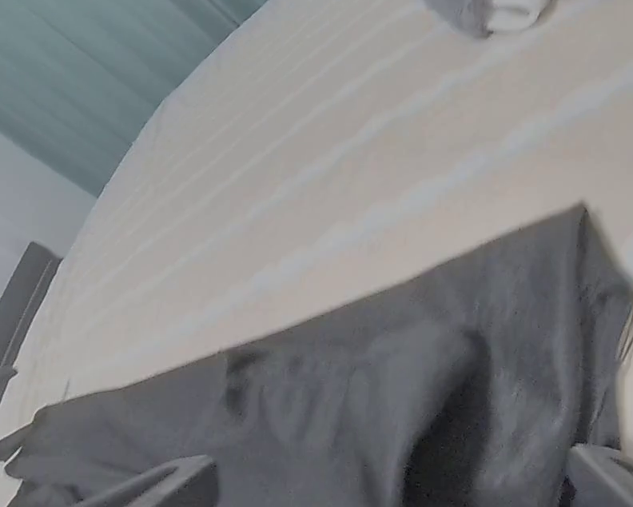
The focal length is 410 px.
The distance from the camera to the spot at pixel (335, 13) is 0.49 metres.
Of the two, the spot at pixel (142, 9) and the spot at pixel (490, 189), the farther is the spot at pixel (142, 9).
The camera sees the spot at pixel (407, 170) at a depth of 0.21 metres.
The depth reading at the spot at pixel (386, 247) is 0.19 metres.
